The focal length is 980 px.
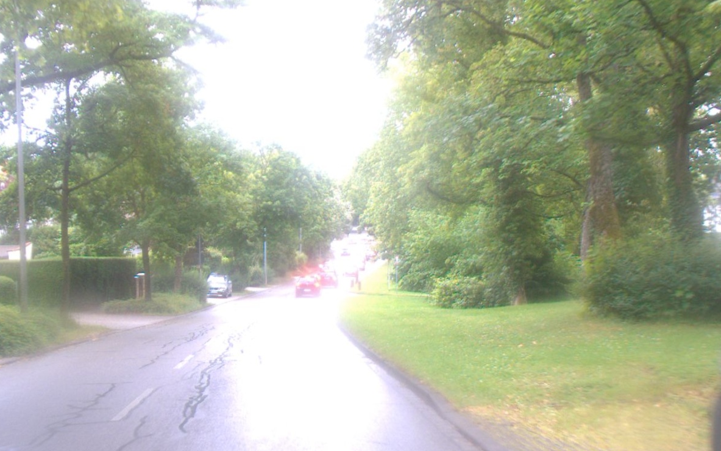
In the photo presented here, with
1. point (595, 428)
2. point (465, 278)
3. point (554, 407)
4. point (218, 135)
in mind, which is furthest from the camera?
point (465, 278)

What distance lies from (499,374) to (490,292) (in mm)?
30460

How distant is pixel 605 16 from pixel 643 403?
5743mm

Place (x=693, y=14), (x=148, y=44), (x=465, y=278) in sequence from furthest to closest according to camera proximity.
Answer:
(x=465, y=278) → (x=148, y=44) → (x=693, y=14)

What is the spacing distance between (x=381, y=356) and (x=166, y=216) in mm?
26335

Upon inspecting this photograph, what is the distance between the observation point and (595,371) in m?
12.4

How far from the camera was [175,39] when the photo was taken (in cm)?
2298

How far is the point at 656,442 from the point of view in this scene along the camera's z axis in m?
8.88

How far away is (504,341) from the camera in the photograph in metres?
16.3

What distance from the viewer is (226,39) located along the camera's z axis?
25029 mm

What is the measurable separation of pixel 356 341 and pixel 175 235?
26.9m

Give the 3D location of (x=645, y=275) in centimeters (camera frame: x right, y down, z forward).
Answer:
(465, 78, 1647)

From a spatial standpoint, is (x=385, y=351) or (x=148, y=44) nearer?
(x=385, y=351)

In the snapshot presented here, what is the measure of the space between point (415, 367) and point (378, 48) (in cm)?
992

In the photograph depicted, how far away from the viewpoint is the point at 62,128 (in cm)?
3121

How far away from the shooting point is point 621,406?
35.0 ft

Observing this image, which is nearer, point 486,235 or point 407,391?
point 407,391

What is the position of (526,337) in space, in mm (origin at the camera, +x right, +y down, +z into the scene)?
(2690, 1741, 16217)

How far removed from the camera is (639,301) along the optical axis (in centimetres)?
1669

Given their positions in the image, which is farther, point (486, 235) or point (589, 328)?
point (486, 235)

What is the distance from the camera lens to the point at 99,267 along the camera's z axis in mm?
49954

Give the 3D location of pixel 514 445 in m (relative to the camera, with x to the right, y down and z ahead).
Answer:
(1.38, 1.88, 8.91)

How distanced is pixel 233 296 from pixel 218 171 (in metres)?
31.0
